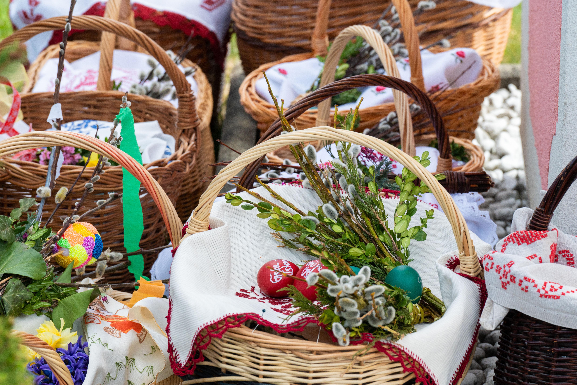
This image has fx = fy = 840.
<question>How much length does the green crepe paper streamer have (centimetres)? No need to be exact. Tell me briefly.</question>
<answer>Around 23 cm, longest side.</answer>
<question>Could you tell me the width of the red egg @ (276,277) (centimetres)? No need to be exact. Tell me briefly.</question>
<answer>That'd be about 4 cm.</answer>
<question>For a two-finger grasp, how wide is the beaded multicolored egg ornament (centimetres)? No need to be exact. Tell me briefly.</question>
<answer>Just about 5 cm.</answer>
